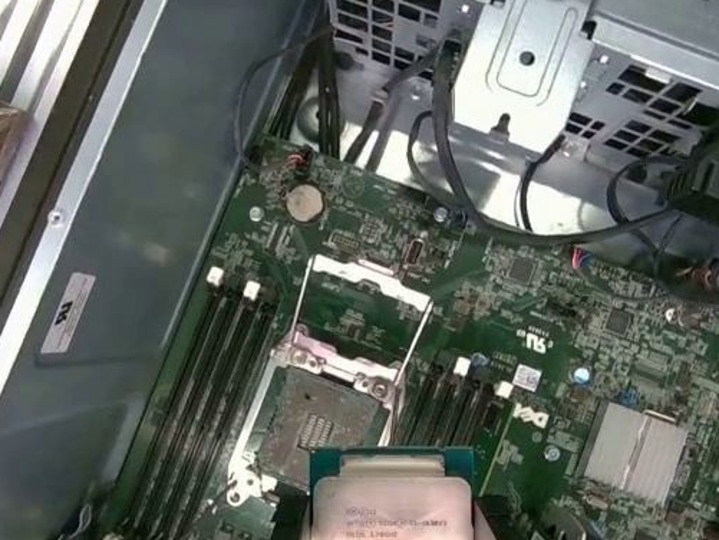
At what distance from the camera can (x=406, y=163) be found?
331 millimetres

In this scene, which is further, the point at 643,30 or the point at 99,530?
the point at 99,530

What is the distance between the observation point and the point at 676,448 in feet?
0.942

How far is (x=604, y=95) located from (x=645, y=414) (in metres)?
0.163

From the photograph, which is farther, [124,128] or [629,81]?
[629,81]

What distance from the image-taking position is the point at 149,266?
252 millimetres

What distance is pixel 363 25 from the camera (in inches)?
11.68

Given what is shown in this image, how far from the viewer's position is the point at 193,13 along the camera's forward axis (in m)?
0.198

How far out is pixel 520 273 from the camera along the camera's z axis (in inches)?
12.14

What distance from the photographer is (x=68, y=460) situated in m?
0.244

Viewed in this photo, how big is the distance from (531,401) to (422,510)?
16.8 centimetres

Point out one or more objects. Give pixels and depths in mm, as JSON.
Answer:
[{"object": "pale metal-topped cpu", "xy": [385, 536], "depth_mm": 149}, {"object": "cpu cover", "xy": [360, 275], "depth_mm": 309}]

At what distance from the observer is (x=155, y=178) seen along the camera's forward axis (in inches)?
8.74

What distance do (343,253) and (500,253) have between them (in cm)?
8.5

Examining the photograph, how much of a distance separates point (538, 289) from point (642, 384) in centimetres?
7.4

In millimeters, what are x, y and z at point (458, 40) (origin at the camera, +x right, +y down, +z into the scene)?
(45, -103, 260)

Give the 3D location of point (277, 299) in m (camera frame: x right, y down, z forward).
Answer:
(-0.044, 0.016, 0.308)
